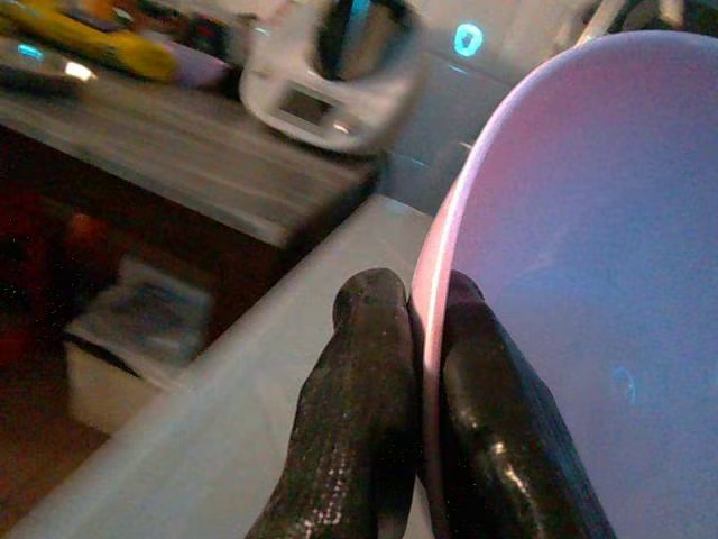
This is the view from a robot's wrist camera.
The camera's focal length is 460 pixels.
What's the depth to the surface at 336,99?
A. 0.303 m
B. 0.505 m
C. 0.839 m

C.

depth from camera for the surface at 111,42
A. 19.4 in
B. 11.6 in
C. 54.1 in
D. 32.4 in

D.

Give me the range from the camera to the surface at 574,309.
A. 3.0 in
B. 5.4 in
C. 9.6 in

B.

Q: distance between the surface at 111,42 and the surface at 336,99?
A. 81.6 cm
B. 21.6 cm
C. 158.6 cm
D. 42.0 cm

D.

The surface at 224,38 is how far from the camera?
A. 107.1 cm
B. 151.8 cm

A.

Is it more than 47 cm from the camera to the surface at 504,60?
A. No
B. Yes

B.

